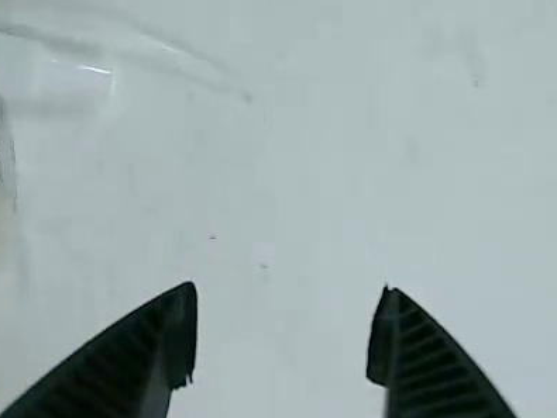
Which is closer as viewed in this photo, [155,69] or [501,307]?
[155,69]

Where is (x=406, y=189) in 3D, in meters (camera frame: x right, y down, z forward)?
(0.057, -0.009, 0.289)

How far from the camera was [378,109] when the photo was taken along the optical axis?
0.280 m

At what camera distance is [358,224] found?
0.284m

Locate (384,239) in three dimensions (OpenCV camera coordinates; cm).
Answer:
(4.8, 1.4, 28.9)

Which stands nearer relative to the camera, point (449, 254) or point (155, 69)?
point (155, 69)

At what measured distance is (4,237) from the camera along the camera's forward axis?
23.9 centimetres

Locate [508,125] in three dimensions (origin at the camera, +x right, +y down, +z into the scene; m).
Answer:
(0.105, -0.038, 0.301)

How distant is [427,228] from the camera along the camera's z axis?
295 mm

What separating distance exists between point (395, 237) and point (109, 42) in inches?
5.82

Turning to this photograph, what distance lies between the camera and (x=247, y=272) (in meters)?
0.271

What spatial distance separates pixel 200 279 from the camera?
0.871 feet

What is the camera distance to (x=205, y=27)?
0.253 meters

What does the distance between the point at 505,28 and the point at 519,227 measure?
91 millimetres

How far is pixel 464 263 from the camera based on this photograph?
303 millimetres

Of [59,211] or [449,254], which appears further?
[449,254]

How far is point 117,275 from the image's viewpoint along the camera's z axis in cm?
25.5

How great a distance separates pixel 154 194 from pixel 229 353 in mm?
77

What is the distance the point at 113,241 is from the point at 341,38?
0.126 m

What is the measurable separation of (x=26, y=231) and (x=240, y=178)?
3.46 inches

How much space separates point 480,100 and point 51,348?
8.45 inches
